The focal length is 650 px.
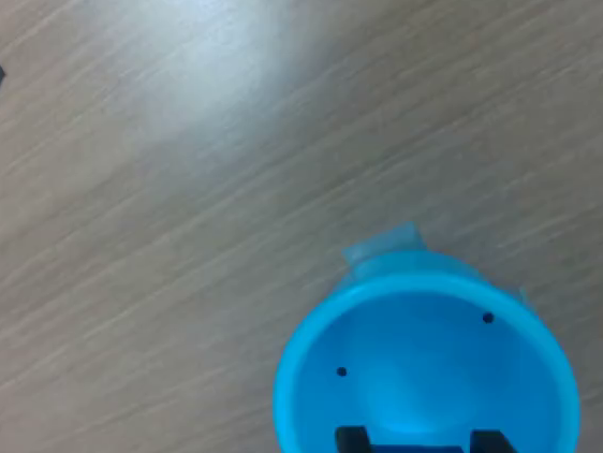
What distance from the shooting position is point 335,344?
0.945 feet

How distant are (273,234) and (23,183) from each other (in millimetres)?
119

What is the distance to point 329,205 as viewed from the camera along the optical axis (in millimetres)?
286

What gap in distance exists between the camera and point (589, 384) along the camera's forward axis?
285mm

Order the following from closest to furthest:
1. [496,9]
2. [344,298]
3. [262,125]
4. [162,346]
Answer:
1. [344,298]
2. [496,9]
3. [262,125]
4. [162,346]

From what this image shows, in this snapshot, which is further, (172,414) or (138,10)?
(172,414)

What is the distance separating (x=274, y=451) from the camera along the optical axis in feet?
1.02

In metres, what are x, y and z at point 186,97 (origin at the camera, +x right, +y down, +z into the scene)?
(-0.050, -0.056, 0.285)

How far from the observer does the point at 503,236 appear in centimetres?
27.8

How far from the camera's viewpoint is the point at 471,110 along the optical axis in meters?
0.27

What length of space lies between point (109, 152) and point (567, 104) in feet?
0.64

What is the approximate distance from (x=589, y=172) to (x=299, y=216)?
0.12 m

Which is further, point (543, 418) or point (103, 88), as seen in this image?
point (103, 88)

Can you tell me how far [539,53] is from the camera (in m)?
0.26

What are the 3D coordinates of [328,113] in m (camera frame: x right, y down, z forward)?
(0.012, -0.048, 0.278)

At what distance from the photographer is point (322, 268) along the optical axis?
291 mm

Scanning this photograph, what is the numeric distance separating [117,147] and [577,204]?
7.78 inches

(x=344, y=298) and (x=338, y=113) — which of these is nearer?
(x=344, y=298)

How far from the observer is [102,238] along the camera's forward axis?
0.993 ft

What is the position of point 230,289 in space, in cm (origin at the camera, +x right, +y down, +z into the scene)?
(-3.3, 2.9, 29.9)

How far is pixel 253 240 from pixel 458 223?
89 millimetres

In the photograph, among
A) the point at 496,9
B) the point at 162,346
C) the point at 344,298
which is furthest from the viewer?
the point at 162,346

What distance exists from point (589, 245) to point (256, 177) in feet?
0.46
